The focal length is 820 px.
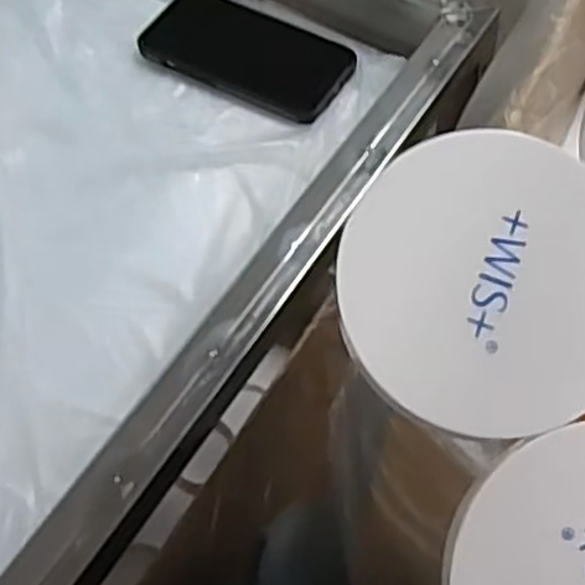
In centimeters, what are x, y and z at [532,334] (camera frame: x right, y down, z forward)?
(5.9, 1.0, 19.4)

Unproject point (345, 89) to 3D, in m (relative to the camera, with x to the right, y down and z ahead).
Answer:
(0.039, -0.144, 0.575)

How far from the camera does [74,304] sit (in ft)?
1.67

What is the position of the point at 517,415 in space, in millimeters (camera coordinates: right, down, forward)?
(54, 30, 191)

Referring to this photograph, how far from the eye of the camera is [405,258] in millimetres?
199

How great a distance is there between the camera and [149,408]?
42.6 centimetres

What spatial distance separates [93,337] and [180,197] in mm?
108

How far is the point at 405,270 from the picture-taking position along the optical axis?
198 mm

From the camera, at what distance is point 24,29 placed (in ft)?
2.07

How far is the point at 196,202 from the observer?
536 mm

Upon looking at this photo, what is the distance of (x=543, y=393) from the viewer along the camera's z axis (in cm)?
19.1

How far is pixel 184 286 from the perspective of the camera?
50.6 centimetres

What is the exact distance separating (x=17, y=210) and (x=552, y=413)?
43.2 centimetres

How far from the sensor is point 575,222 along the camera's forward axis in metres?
0.20

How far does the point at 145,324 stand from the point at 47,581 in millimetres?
156
